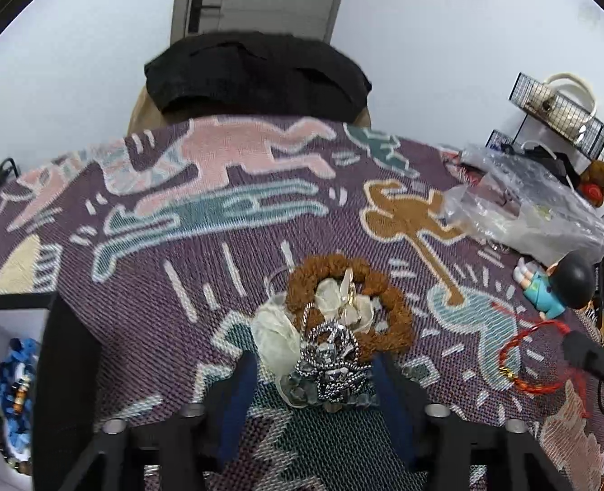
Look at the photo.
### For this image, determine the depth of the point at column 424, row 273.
Its depth is about 23.5 cm.

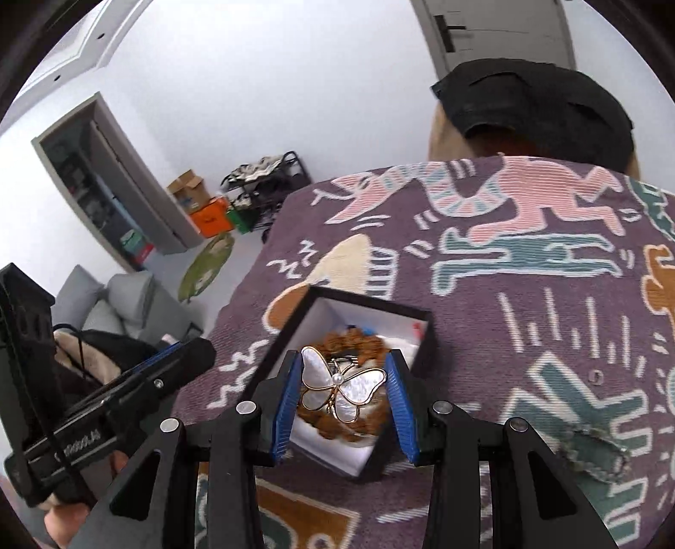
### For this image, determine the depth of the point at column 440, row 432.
Its depth is about 6.8 cm.

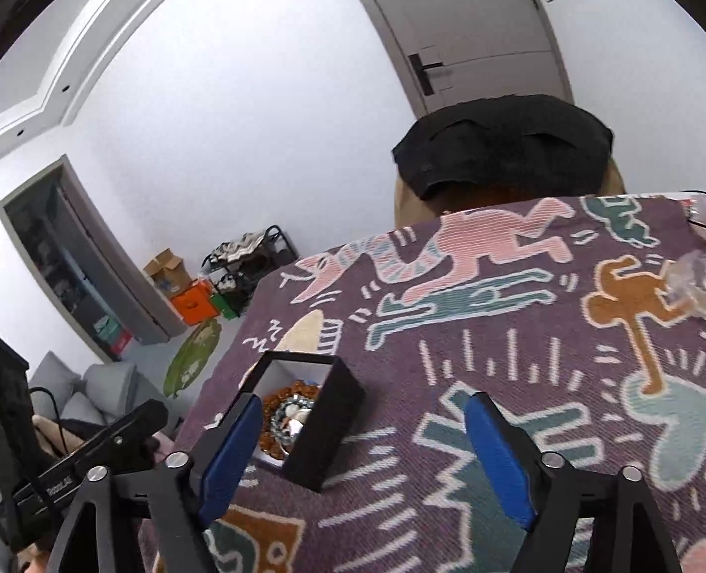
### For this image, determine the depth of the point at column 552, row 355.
Its depth is about 23.5 cm.

